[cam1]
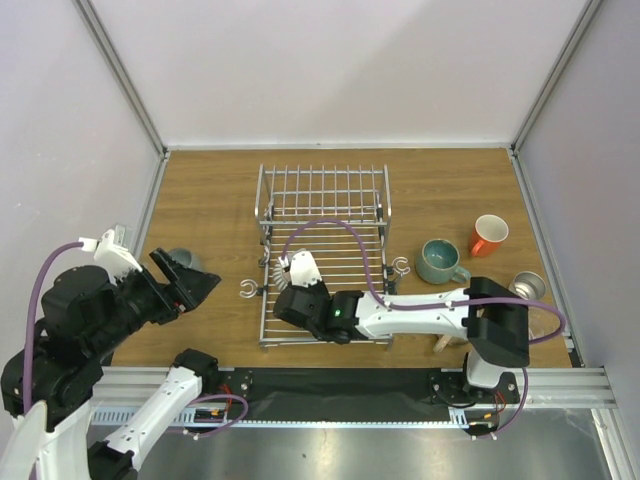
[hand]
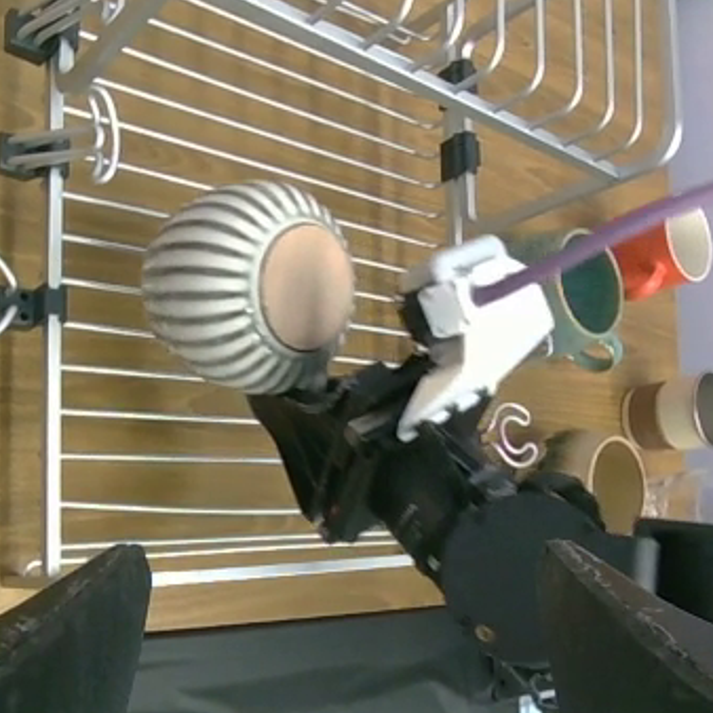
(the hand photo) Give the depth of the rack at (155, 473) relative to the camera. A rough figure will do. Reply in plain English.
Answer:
Approximately 20 in.
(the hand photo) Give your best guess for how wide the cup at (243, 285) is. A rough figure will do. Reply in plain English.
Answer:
4 in
